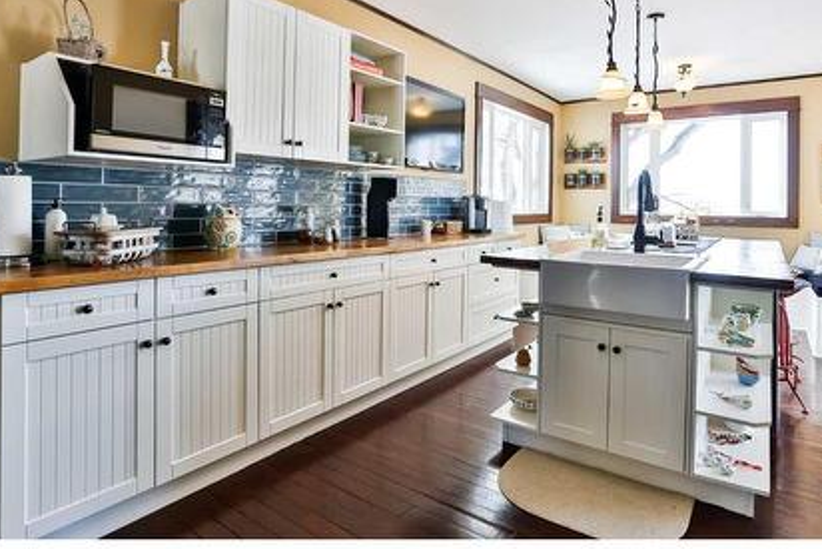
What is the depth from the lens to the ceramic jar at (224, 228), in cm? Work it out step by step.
Edges: (224, 206), (224, 250)
True size across the line of sight: about 20.7 cm
Apparent size = 250 - 206 = 44 px
Focal length: about 490 px
Depth = focal length * true size / apparent size = 490 * 20.7 / 44 = 230.5 cm
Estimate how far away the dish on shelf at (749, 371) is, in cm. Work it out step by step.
Edges: (747, 358), (747, 387)
True size across the line of sight: about 13.0 cm
Apparent size = 387 - 358 = 29 px
Depth = focal length * true size / apparent size = 490 * 13.0 / 29 = 219.7 cm
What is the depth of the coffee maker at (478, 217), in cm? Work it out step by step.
Edges: (476, 195), (478, 233)
True size across the line of sight: about 32.9 cm
Apparent size = sqrt((478 - 476)^2 + (233 - 195)^2) = 38 px
Depth = focal length * true size / apparent size = 490 * 32.9 / 38 = 424.2 cm
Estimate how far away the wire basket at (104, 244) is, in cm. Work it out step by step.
Edges: (60, 241), (160, 245)
True size across the line of sight: about 35.0 cm
Apparent size = sqrt((160 - 60)^2 + (245 - 241)^2) = 100 px
Depth = focal length * true size / apparent size = 490 * 35.0 / 100 = 171.5 cm
